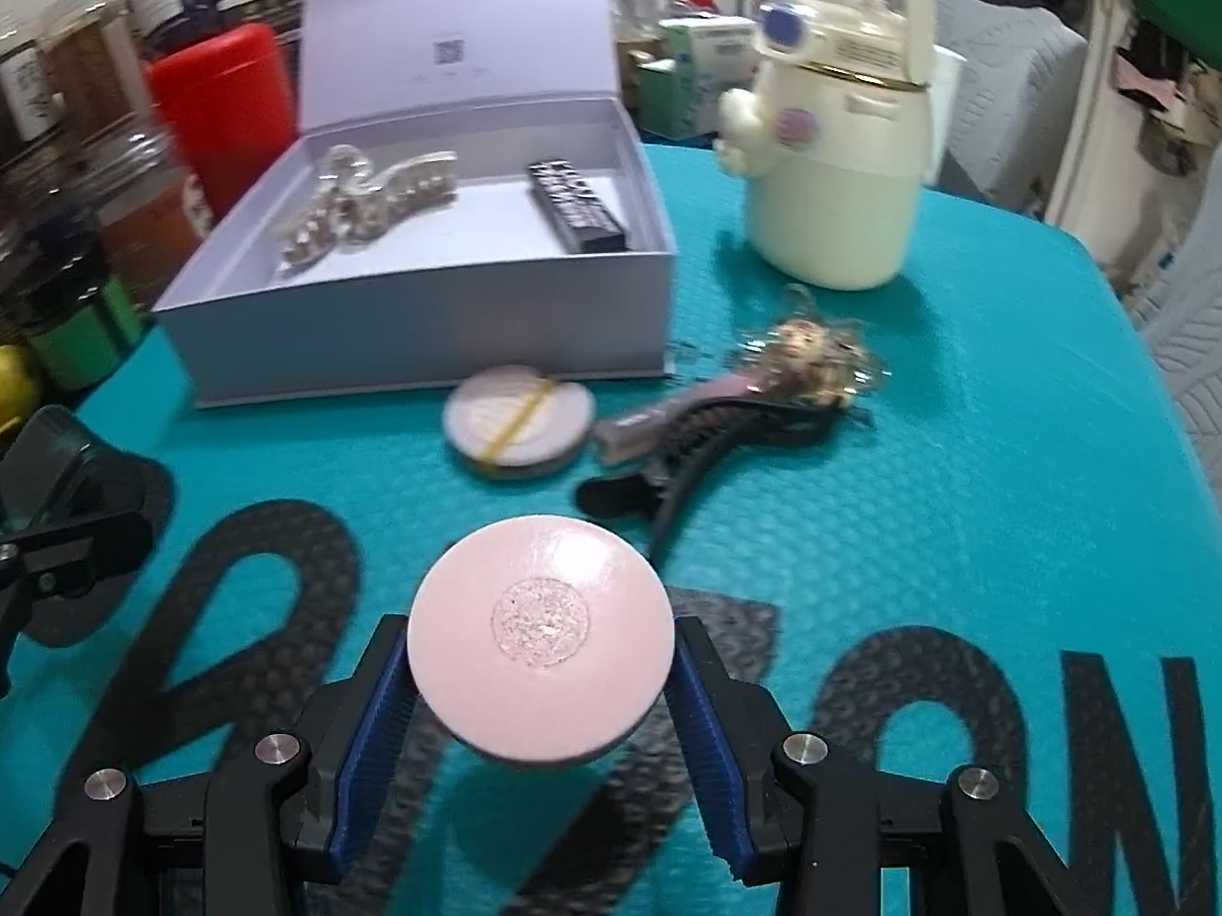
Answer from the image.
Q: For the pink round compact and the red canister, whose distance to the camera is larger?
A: The red canister is farther.
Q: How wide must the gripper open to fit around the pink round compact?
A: roughly 48 mm
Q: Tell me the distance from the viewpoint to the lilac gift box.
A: About 328 mm.
